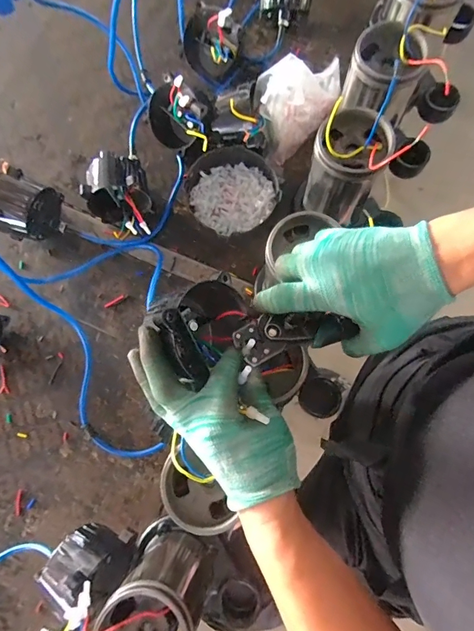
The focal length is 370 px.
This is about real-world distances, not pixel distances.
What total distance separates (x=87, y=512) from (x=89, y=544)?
13.1 centimetres

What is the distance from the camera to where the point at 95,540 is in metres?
0.42

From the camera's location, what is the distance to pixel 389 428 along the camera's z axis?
0.37m

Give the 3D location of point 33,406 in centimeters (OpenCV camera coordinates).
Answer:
(-30.9, 13.8, 56.4)

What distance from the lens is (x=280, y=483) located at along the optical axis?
0.952ft

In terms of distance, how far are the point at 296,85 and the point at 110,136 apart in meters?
0.33

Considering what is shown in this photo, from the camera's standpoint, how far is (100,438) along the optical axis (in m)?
0.55

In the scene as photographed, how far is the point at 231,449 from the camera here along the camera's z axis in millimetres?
289

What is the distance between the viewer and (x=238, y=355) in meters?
0.32

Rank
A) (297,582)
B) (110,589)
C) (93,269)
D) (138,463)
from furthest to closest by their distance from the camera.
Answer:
1. (93,269)
2. (138,463)
3. (110,589)
4. (297,582)

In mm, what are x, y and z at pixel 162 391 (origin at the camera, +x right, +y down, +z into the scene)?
(-60, 62, 299)

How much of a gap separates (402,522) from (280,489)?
101mm

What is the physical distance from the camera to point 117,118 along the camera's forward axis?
65.2cm

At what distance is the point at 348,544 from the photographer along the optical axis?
1.527ft

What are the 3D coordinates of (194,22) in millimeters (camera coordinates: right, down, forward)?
(-69, -483, 610)

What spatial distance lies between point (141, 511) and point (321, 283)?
0.43 metres

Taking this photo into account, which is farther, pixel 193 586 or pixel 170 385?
pixel 193 586

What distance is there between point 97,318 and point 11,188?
227 millimetres

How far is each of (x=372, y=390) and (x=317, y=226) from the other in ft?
0.66

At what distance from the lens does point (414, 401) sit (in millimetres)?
353

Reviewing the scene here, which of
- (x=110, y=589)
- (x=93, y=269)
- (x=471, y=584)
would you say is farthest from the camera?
(x=93, y=269)

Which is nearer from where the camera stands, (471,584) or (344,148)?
(471,584)

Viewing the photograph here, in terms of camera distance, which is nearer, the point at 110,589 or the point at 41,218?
the point at 110,589
